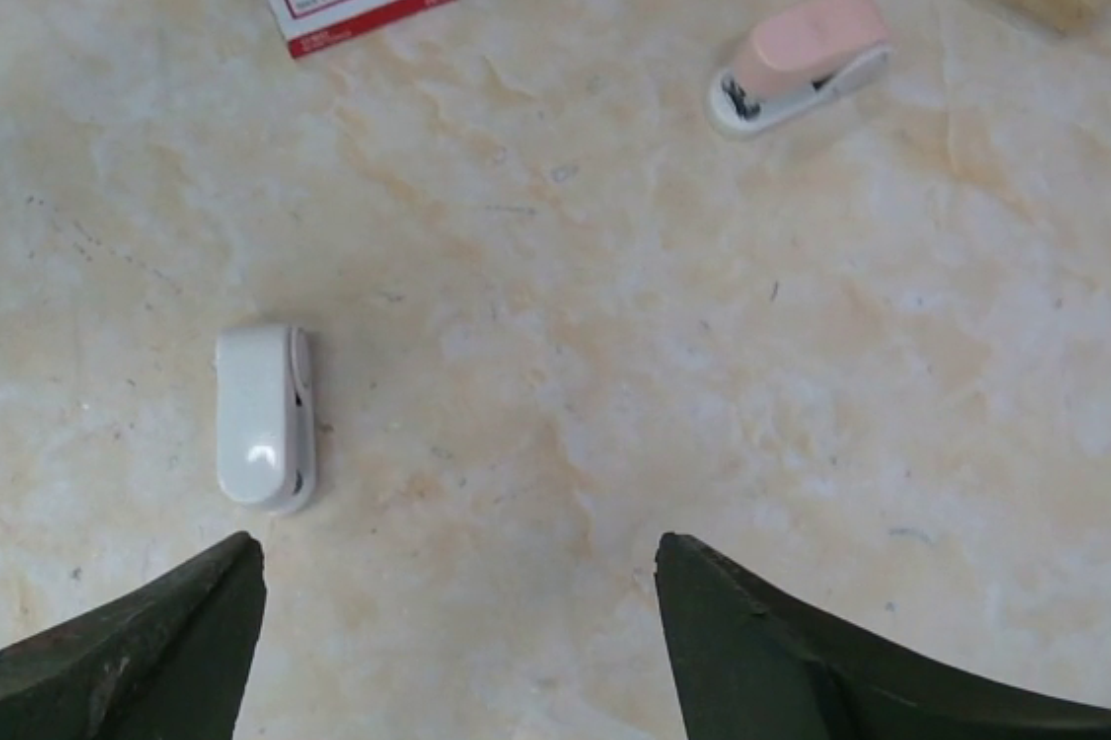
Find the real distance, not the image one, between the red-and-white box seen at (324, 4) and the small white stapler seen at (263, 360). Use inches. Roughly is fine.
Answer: About 6 in.
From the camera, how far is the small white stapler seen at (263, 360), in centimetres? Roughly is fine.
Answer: About 25 cm.
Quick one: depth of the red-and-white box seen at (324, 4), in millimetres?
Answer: About 284 mm.
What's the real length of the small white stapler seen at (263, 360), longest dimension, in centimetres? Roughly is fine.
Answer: About 6 cm.
